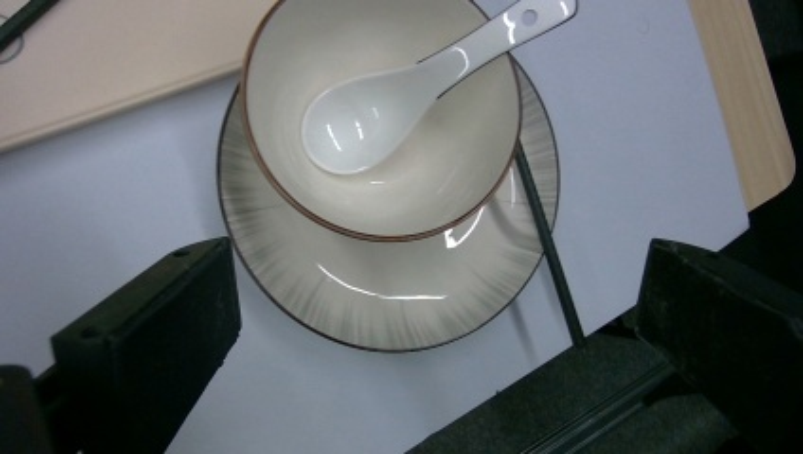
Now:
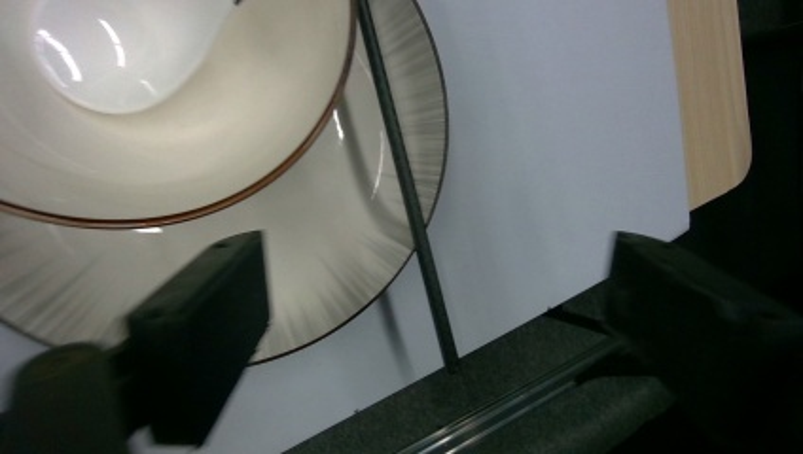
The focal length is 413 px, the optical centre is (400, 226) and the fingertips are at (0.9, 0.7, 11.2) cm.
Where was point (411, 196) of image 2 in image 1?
[539, 213]
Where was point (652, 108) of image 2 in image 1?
[702, 131]
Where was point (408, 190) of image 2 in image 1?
[536, 209]
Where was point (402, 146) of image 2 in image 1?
[531, 180]
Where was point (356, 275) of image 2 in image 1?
[501, 278]
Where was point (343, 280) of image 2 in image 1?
[491, 283]
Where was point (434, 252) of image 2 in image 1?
[558, 250]
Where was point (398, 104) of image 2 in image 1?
[525, 151]
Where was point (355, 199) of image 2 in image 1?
[492, 222]
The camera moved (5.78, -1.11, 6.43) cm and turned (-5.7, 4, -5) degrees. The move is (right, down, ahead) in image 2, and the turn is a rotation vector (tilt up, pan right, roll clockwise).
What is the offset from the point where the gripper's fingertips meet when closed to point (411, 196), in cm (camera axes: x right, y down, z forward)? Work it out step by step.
Same point in image 1: (539, 213)
Lens distortion: small
Corrected for the turn = (539, 213) rotated by (5.7, -4, 5) degrees = (511, 183)
Shift in x = 511 − 411 = 100 px
Pixels from centre = 511 − 400 = 111 px
Depth = (focal length × move right − pixels from centre × move ahead) ÷ shift = (413 × 5.78 − 111 × 6.43) ÷ 100 = (2387.14 − 713.73) ÷ 100 = 1673.41 ÷ 100 = 16.7 cm
Right of the camera = (x − centre x) × depth ÷ focal length = (411 − 400) × 16.7 ÷ 413 = 0.4 cm
Down from the camera = (y − centre y) × depth ÷ focal length = (196 − 226) × 16.7 ÷ 413 = -1.2 cm
From the fingertips = (right, down, depth) − fingertips = (0.4, -1.2, 16.7) − (0.9, 0.7, 11.2) = (-0.5, -1.9, 5.5) cm
Would the fingertips close on that exact spot? no
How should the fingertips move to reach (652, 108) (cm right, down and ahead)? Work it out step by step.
Same point in image 1: (702, 131)
Lens distortion: small, but the parallax is too slight for a reliable depth
Depth ≈ 24.4 cm
Right of the camera = (x − centre x) × depth ÷ focal length = (652 − 400) × 24.4 ÷ 413 = 14.9 cm
Down from the camera = (y − centre y) × depth ÷ focal length = (108 − 226) × 24.4 ÷ 413 = -7.0 cm
From the fingertips = (right, down, depth) − fingertips = (14.9, -7.0, 24.4) − (0.9, 0.7, 11.2) = (14.0, -7.7, 13.2) cm
Would the fingertips close on that exact spot? no
